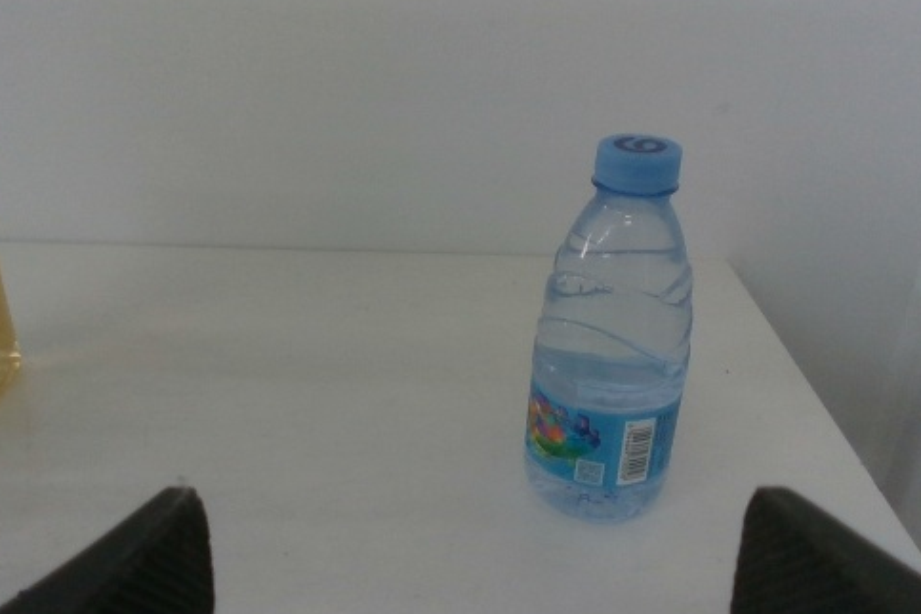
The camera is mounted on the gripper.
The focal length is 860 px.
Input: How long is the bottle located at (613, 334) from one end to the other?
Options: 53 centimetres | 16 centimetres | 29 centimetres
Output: 16 centimetres
